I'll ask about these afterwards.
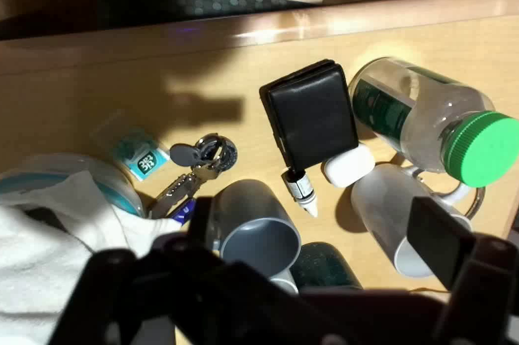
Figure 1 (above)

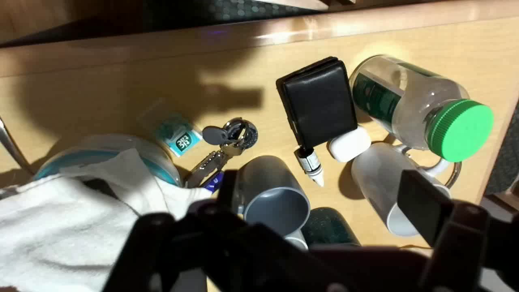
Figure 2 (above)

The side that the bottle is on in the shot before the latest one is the right.
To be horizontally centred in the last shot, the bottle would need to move left.
